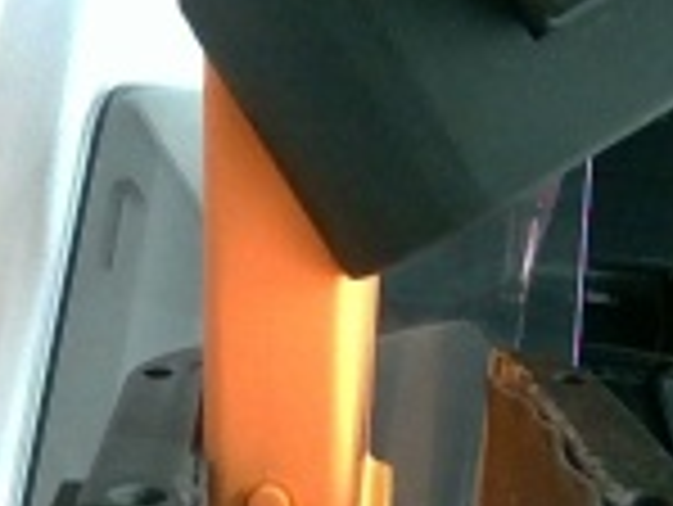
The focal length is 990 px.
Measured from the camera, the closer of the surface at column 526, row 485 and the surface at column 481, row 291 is the surface at column 526, row 485.
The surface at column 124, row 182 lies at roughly 21.7 centimeters from the camera.
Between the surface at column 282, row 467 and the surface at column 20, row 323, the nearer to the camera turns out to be the surface at column 282, row 467.
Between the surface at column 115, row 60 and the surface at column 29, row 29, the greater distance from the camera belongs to the surface at column 115, row 60.
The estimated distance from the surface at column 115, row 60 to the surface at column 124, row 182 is 2.6 centimeters.
